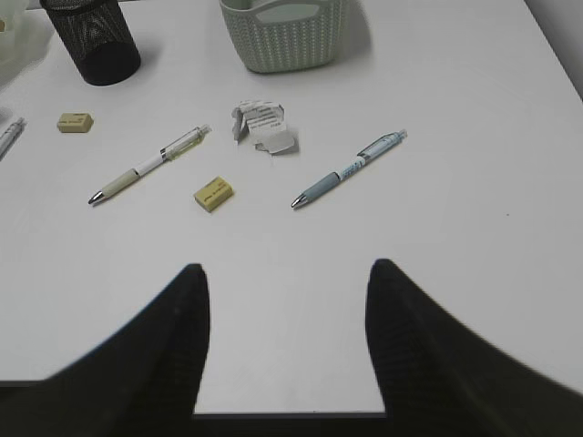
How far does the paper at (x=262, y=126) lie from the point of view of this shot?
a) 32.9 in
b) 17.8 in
b
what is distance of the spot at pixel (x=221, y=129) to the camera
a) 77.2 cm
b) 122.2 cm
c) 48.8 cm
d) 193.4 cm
c
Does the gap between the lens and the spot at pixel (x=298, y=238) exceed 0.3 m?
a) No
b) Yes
b
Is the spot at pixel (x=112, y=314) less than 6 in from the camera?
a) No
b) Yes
a
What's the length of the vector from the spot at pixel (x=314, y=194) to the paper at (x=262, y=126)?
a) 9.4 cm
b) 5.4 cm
a
